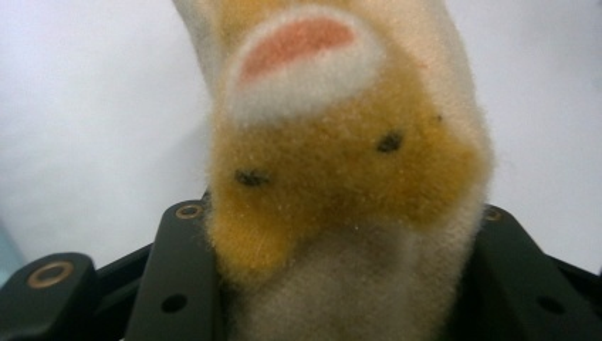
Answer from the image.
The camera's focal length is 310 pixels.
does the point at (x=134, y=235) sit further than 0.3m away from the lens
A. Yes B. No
B.

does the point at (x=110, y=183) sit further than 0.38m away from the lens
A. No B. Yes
A.

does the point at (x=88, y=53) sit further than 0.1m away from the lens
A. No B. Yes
B.

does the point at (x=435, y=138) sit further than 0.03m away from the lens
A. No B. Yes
B.

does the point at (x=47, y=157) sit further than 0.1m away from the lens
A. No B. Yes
B.

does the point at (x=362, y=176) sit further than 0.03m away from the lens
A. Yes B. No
A.

